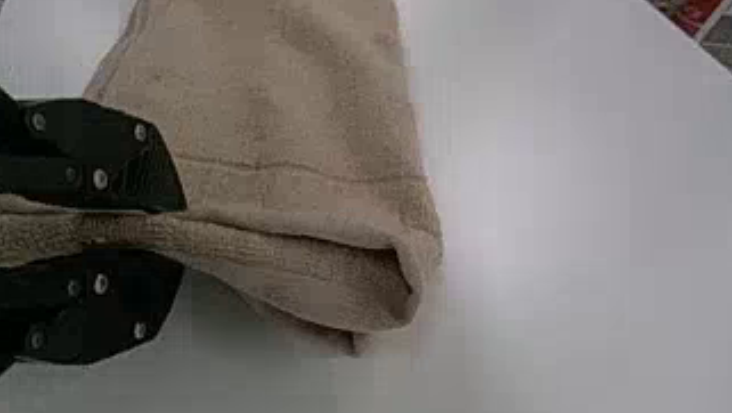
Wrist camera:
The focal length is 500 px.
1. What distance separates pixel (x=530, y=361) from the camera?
217 mm
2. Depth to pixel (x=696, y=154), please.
369 mm
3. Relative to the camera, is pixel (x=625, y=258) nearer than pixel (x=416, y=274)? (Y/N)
N
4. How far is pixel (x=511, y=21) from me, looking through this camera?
456 mm
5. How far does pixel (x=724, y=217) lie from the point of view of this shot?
324 mm
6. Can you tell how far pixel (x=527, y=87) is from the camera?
381 mm
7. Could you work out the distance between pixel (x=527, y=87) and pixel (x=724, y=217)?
157 mm
